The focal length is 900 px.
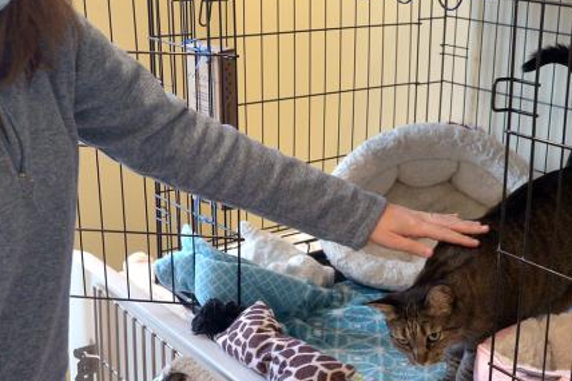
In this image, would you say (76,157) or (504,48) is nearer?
(76,157)

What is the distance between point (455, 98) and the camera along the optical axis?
2.61 metres

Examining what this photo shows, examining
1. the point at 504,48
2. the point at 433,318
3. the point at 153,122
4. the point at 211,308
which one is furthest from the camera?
the point at 504,48

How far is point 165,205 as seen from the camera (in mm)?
2179

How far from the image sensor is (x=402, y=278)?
6.85ft

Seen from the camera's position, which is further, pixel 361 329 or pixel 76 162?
pixel 361 329

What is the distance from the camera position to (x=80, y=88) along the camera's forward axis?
3.76 ft

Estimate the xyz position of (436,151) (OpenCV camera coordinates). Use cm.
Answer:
(38, -10, 226)

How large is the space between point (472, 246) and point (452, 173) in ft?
3.05

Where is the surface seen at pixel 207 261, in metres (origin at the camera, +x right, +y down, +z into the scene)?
(-0.16, 0.15, 1.93)

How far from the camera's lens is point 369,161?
2.24 m

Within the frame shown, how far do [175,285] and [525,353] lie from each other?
34.1 inches

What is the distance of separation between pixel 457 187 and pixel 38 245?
150 cm

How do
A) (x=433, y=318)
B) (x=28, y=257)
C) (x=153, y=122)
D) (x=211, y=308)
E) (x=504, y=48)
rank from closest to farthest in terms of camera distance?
(x=28, y=257) → (x=153, y=122) → (x=433, y=318) → (x=211, y=308) → (x=504, y=48)

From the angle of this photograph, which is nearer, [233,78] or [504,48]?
[233,78]

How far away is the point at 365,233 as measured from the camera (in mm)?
1310

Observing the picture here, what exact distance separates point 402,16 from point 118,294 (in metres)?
1.19

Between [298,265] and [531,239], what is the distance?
2.27ft

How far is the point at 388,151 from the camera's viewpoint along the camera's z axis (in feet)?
7.37

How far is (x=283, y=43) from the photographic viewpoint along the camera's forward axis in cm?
325

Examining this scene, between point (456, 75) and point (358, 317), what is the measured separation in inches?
36.1

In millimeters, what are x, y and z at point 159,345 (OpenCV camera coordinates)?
(-271, 335, 1963)

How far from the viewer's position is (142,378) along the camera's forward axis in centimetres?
208
